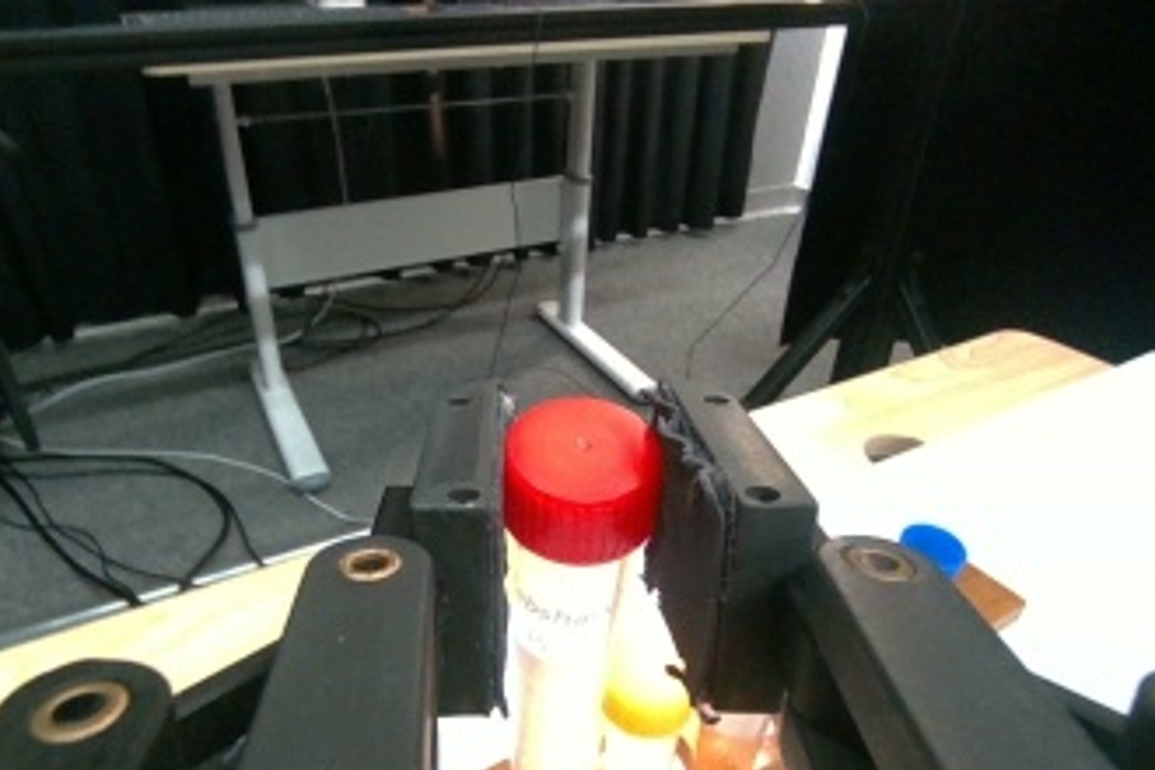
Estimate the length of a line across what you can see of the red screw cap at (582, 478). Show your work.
Actual size ≈ 2.0 cm
Opposite edges: (582, 397), (582, 561)
Size in the image = 561 − 397 = 164 px
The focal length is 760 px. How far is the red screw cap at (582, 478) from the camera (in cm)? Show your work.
Depth = focal length × actual size / size in the image = 760 × 2.0 / 164 = 9.3 cm
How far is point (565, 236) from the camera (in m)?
1.796
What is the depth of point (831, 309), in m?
1.520
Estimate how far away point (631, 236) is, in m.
2.504
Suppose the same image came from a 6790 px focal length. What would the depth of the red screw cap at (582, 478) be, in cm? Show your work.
Depth = focal length × actual size / size in the image = 6790 × 2.0 / 164 = 82.8 cm
